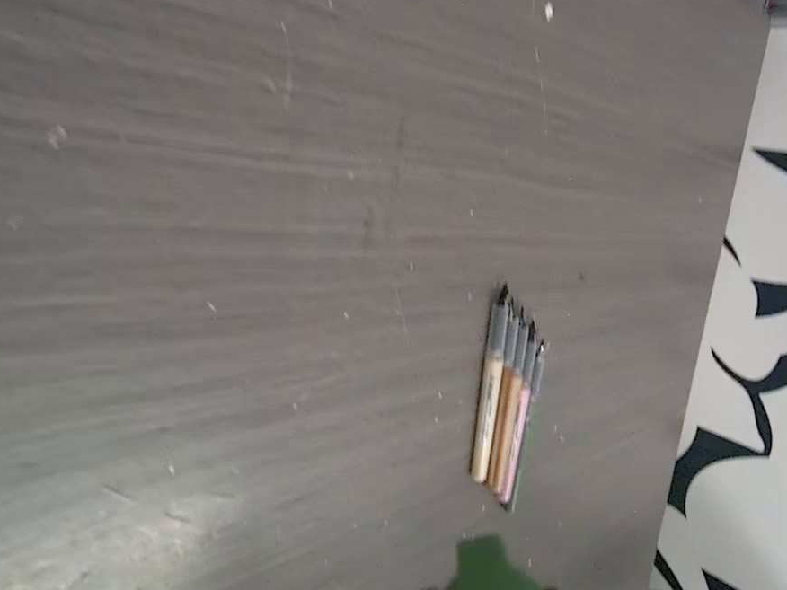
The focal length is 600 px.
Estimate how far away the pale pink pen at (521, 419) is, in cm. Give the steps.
Physical size: about 10.6 cm
Opposite edges: (503, 503), (538, 347)
Size in pixels = sqrt((538 - 503)^2 + (503 - 347)^2) = 160 px
Depth = focal length * physical size / size in pixels = 600 * 10.6 / 160 = 39.8 cm
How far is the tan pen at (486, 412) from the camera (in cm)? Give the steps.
Physical size: about 12.1 cm
Opposite edges: (479, 482), (501, 289)
Size in pixels = sqrt((501 - 479)^2 + (482 - 289)^2) = 194 px
Depth = focal length * physical size / size in pixels = 600 * 12.1 / 194 = 37.4 cm
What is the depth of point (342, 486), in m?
0.313
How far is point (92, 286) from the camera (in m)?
0.205
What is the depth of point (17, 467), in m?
0.200
